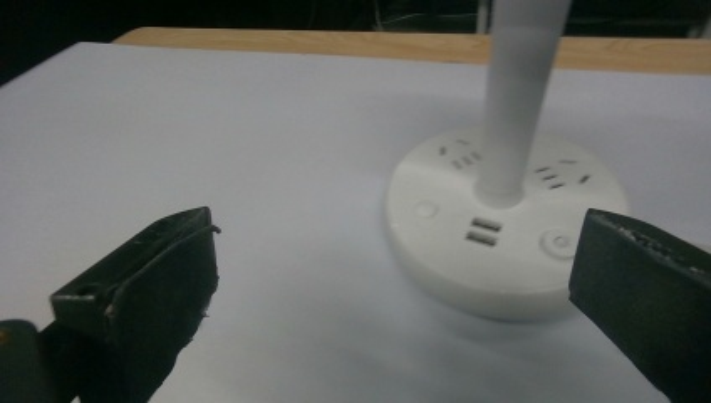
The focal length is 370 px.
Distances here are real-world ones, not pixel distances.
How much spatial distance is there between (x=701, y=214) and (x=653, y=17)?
197.4 cm

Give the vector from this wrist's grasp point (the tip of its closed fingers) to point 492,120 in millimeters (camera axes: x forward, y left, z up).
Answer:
(38, -48, 40)

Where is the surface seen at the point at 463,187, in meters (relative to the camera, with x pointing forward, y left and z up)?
(0.192, -0.057, 0.007)

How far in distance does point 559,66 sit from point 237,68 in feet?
1.069

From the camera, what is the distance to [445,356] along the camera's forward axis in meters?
0.165

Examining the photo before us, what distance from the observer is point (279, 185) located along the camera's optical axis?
261mm

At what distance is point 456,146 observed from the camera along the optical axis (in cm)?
21.3

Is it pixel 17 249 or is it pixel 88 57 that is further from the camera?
pixel 88 57

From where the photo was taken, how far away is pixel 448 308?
0.593 feet

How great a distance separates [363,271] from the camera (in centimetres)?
20.3

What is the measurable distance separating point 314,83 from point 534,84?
0.249 m

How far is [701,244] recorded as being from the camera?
184 mm

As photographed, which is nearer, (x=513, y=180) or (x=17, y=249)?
(x=513, y=180)

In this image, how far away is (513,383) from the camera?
153mm

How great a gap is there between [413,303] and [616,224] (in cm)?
12.3

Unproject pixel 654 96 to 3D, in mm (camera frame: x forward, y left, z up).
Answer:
(261, -216, 75)

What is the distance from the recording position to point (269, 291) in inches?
8.03

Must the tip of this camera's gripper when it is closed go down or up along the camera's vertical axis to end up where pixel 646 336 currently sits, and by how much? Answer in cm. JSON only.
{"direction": "down", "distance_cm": 1.9}

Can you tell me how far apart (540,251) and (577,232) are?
2.0cm

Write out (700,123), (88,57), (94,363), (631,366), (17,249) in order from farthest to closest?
(88,57), (17,249), (700,123), (631,366), (94,363)

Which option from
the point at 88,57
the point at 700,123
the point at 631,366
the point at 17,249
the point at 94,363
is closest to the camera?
the point at 94,363

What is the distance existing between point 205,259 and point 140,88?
0.411 m

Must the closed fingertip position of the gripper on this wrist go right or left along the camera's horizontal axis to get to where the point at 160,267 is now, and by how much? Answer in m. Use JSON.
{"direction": "left", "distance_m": 0.044}

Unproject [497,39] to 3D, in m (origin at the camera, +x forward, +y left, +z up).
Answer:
(0.128, -0.050, 0.057)

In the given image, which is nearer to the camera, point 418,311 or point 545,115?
point 418,311

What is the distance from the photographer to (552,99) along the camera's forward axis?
0.906 ft

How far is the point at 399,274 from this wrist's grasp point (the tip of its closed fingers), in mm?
93
